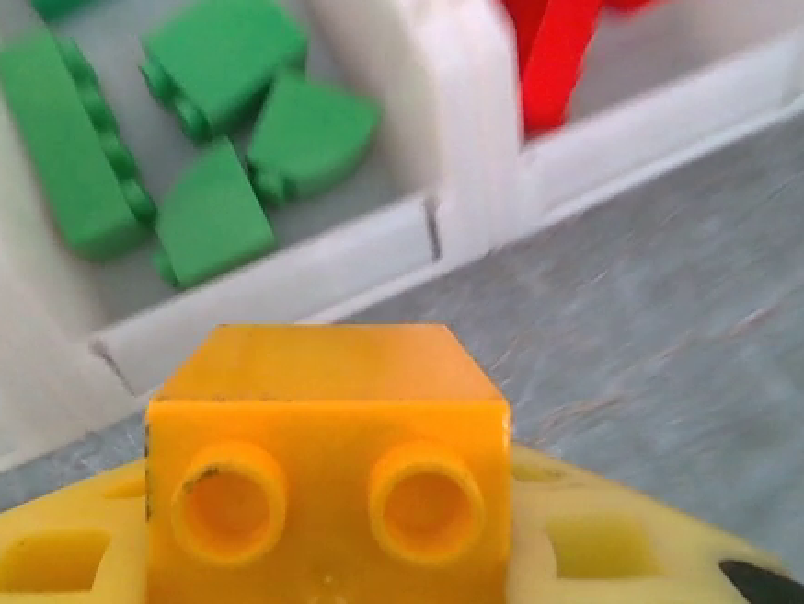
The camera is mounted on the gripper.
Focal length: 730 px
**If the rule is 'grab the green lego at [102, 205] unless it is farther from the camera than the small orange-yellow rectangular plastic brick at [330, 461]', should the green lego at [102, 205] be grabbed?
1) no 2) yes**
1

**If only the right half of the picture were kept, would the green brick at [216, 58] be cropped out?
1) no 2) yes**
2

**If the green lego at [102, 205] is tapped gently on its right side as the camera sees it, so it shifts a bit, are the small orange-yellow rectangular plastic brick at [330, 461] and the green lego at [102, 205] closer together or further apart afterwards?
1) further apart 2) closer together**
1

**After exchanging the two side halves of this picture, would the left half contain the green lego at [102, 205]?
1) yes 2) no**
2

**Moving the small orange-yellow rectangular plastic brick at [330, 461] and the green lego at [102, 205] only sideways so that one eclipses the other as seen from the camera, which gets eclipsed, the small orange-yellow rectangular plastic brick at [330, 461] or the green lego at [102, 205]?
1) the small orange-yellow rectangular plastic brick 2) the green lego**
2

